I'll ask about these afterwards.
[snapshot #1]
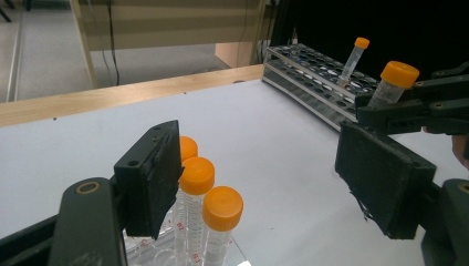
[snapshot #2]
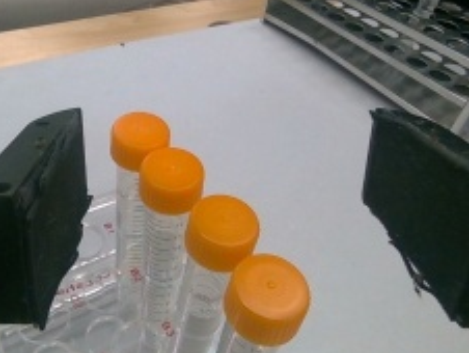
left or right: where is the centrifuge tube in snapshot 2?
left

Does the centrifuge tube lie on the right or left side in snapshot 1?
right

